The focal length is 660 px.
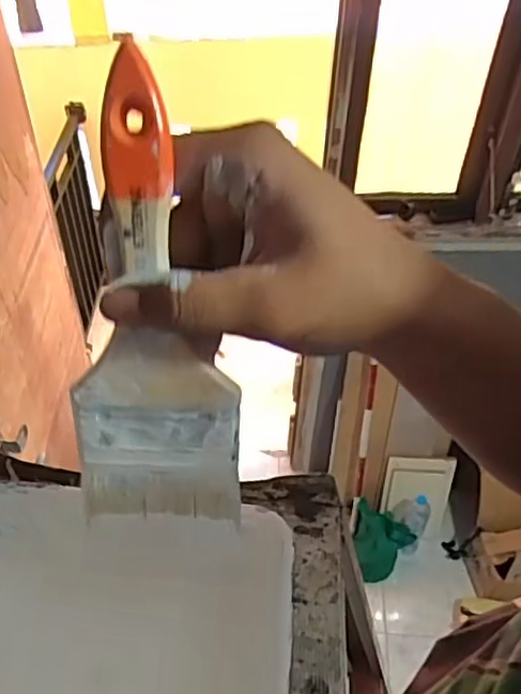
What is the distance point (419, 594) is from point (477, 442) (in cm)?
222.5

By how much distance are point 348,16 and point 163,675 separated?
4.986 feet

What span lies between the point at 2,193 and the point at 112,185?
1.422 metres

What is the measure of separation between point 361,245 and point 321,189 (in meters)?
0.026

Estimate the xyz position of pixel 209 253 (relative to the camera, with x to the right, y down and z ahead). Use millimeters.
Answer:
(-24, -37, 294)

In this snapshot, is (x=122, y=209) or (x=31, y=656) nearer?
(x=122, y=209)

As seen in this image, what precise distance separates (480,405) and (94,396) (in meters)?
0.206

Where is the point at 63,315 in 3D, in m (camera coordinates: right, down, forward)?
(-0.600, -0.082, 1.963)

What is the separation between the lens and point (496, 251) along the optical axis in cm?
194.9

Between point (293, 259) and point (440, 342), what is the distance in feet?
0.297

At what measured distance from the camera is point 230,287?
0.827 feet

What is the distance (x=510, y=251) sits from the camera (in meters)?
1.940

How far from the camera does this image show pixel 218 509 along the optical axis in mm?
295

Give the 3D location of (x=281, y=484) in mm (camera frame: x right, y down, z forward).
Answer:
(11, 85, 392)

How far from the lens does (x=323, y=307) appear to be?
0.263 m

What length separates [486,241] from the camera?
193.0cm

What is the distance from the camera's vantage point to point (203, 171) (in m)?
0.261

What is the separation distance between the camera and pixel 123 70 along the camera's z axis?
0.803 ft

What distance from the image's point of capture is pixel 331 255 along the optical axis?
0.261 metres
